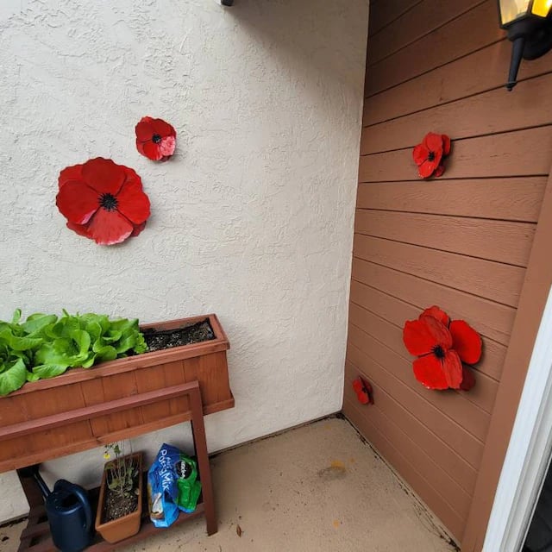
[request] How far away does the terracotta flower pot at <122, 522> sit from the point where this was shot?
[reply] Estimated at 119.5cm.
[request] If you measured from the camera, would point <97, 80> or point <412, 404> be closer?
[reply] Point <97, 80> is closest.
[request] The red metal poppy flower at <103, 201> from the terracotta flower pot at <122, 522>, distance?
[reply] Looks like 108.3cm.
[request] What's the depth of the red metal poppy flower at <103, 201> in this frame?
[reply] Depth: 117.8cm.
